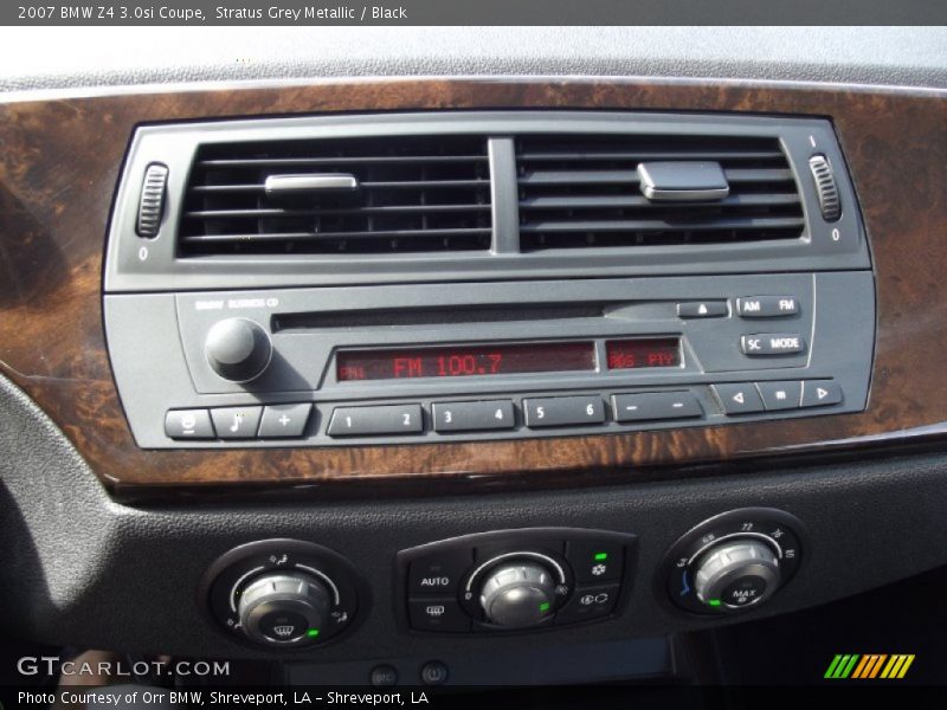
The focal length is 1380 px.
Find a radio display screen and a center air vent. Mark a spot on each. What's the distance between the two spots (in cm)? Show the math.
Radio display screen: at (463, 360), depth: about 47.7 cm
Center air vent: at (478, 199), depth: about 48.5 cm
Offset in the image plane: about 5.7 cm
Depth offset = 48.5 - 47.7 = 0.8 cm
Straight-line distance = sqrt(offset in the image plane^2 + depth offset^2) = sqrt(5.7^2 + 0.8^2) = 5.8 cm
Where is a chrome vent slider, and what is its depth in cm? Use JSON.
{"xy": [683, 181], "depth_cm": 48.8}
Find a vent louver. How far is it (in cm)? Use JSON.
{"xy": [340, 218], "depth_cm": 48.0}
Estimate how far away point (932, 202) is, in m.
0.513
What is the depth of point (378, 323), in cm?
47.8
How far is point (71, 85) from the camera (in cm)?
47.4
